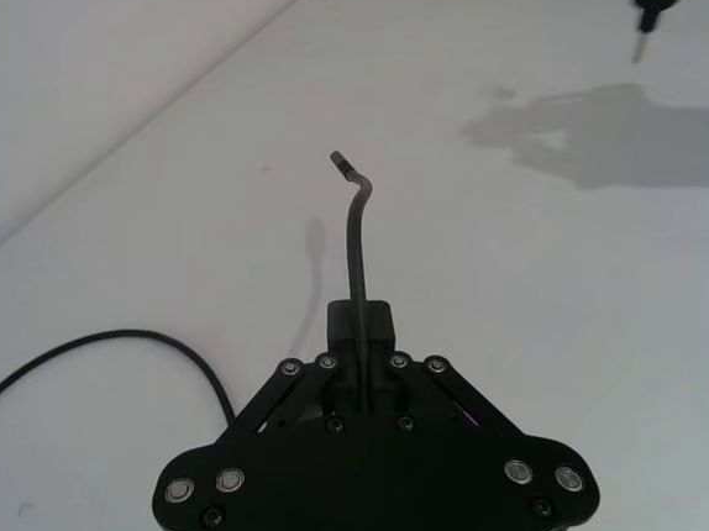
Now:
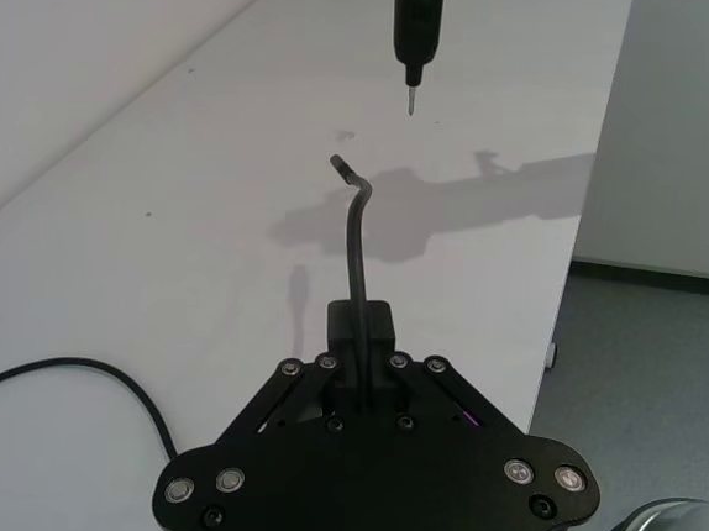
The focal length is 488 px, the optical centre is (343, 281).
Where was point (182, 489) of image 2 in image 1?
on the gripper
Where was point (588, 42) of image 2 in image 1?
out of view
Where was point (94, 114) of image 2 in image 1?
[236, 24]
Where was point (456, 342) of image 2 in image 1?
[669, 403]
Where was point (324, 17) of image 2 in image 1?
out of view
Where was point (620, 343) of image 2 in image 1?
out of view
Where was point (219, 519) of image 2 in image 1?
on the gripper
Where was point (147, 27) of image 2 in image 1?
out of view
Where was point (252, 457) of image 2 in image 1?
on the gripper
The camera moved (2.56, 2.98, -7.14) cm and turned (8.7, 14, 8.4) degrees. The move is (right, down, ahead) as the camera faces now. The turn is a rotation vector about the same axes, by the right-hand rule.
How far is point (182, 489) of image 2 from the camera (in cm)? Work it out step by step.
Same point in image 1: it moves with the camera, so can't triangulate
Depth by eye: about 9.7 cm
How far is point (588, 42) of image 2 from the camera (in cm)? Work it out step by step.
Same point in image 1: out of view, so can't triangulate
Depth by eye: about 51.5 cm
